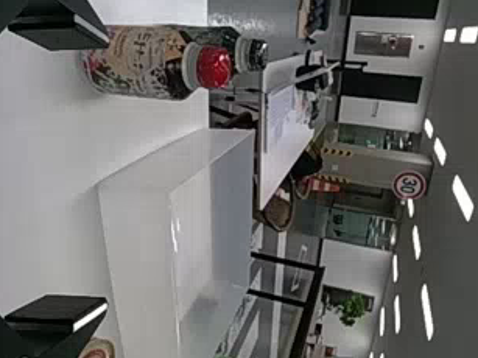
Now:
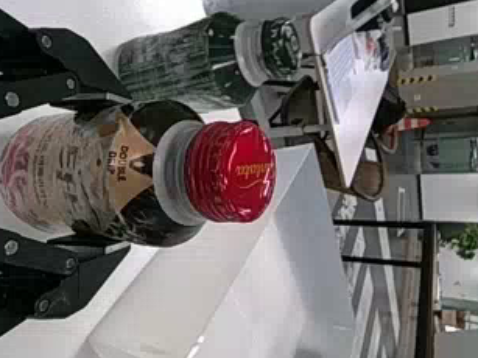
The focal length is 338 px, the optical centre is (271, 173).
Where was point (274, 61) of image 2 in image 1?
[254, 60]
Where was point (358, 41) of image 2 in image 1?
[297, 96]
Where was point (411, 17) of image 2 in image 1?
[344, 99]
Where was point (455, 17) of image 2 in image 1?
[377, 111]
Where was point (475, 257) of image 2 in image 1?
[355, 325]
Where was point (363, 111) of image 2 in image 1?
[287, 154]
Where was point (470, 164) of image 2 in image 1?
[367, 239]
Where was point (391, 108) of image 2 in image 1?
[310, 162]
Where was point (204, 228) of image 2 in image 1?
[178, 151]
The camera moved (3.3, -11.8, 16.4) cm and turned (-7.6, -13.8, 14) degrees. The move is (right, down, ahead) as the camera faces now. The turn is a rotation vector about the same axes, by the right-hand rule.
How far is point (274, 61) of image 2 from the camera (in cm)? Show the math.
Match in image 1: (254, 60)
Lens distortion: small
Corrected for the turn = (254, 60) rotated by (7.6, 13.8, -14) degrees = (302, 5)
Parallax in y = 5 - 61 = -56 px
Pixels from centre = 5 - 173 = -168 px
Depth = (focal length · move down - pixels from centre · move ahead) / parallax = (338 · (-11.8) - (-168) · 16.4) / (-56) = (-3988.4 - (-2755.2)) / (-56) = -1233.2 / (-56) = 22.0 cm
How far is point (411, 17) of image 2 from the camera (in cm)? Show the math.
Match in image 1: (344, 99)
Lens distortion: small
Corrected for the turn = (344, 99) rotated by (7.6, 13.8, -14) degrees = (411, 14)
Parallax in y = 14 - 17 = -3 px, too small to triangulate
Depth ≈ 938.0 cm
